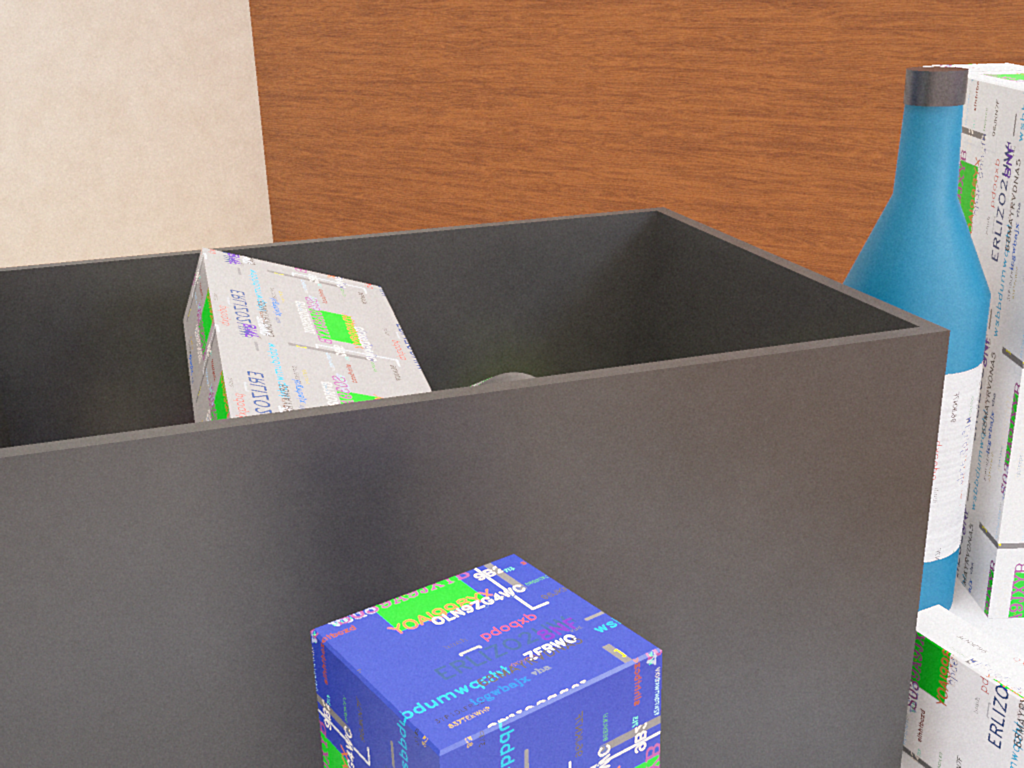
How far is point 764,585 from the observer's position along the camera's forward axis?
442mm

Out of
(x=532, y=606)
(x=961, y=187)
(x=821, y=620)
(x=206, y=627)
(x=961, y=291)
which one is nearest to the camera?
(x=532, y=606)

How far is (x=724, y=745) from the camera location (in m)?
0.464

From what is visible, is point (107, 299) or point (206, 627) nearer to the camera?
point (206, 627)

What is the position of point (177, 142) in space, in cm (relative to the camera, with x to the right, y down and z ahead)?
(-128.4, -92.7, 431.8)

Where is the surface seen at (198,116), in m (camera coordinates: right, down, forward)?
(-1.219, -1.040, 4.376)

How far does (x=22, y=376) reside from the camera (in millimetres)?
577

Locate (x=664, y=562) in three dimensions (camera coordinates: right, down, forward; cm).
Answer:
(5.8, 6.7, 42.4)

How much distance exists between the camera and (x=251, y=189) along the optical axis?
15.289ft

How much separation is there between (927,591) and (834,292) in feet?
0.756

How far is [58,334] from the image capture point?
1.887 ft

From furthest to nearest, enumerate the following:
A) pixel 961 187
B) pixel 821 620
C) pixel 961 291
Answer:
1. pixel 961 187
2. pixel 961 291
3. pixel 821 620

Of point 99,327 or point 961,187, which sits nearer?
point 99,327

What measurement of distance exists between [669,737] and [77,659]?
229 millimetres

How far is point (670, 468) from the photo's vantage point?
0.411 meters

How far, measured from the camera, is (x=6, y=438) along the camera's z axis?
57.4 cm

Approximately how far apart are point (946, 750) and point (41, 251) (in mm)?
3942

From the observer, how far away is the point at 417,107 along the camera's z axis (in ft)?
13.569

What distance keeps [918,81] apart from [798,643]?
290 mm

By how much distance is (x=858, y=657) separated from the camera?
470 mm

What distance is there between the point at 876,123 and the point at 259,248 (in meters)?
2.925

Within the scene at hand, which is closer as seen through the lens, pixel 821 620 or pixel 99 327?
pixel 821 620

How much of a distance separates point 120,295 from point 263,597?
0.852ft
